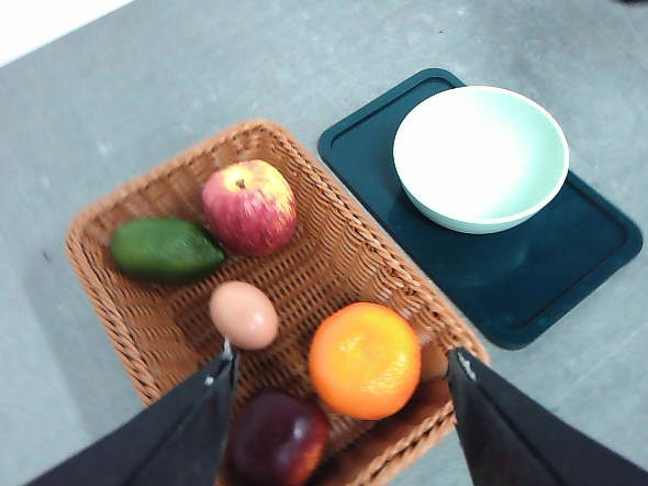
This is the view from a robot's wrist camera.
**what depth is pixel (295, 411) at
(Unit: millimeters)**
312mm

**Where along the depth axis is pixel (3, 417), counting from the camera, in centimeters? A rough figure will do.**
40cm

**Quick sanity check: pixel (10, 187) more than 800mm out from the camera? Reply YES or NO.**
NO

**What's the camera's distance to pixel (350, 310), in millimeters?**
342mm

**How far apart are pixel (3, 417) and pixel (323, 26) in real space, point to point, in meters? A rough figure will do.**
0.49m

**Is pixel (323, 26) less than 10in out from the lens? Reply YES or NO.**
NO

